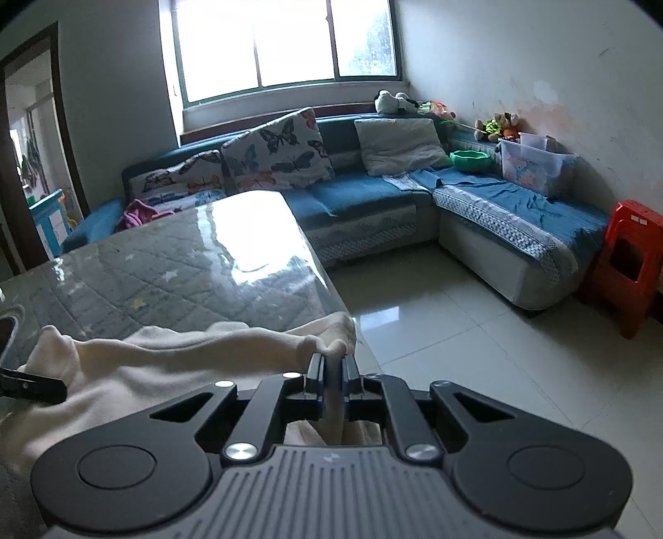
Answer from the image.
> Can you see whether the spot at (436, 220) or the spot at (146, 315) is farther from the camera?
The spot at (436, 220).
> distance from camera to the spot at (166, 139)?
1.61 meters.
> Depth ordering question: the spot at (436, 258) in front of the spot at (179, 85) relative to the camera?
Yes.
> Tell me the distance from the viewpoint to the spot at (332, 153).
1.84 meters.
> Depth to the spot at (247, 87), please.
2.16 meters.
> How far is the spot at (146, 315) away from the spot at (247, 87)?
2.61 meters.
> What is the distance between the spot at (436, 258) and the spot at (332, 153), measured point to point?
0.93 meters.
